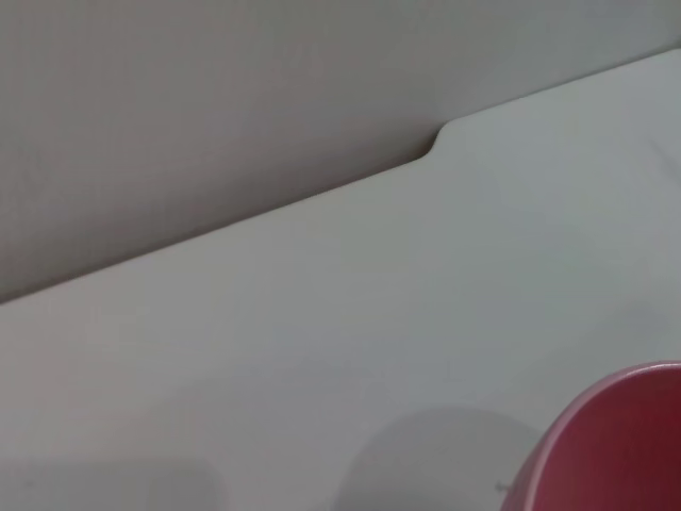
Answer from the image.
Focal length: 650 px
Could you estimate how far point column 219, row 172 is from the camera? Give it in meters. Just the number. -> 0.362
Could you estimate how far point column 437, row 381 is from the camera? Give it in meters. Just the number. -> 0.317
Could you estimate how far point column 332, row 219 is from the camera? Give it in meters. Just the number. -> 0.382
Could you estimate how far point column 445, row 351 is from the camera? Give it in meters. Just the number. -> 0.330
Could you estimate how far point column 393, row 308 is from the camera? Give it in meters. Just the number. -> 0.344
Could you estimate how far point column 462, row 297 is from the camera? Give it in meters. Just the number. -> 0.359
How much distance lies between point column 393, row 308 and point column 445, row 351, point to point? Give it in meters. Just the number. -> 0.036
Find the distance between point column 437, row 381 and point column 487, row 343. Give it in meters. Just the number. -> 0.041
